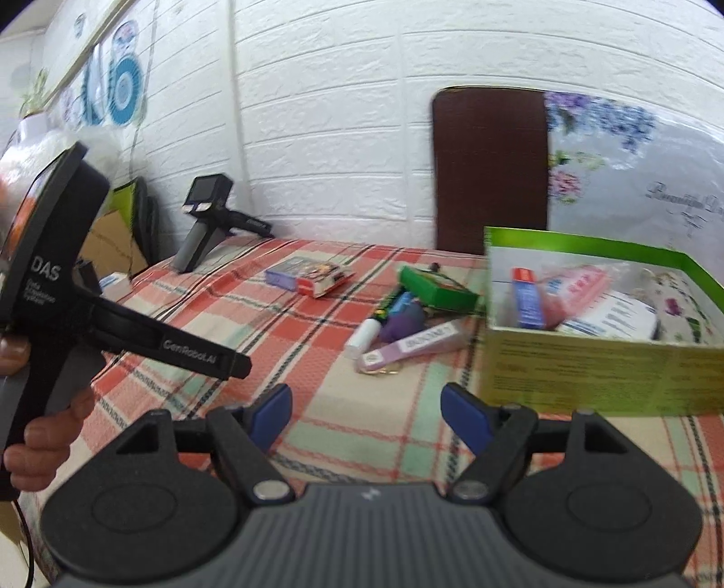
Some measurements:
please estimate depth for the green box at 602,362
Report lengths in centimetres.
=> Maybe 17.2 cm.
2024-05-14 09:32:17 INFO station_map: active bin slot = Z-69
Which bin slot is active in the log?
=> The active bin slot is Z-69.
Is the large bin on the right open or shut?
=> Open at the top
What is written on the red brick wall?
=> The brick-patterned wall is white, not red, and no writing can be seen on it.
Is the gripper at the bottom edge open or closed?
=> Wide open
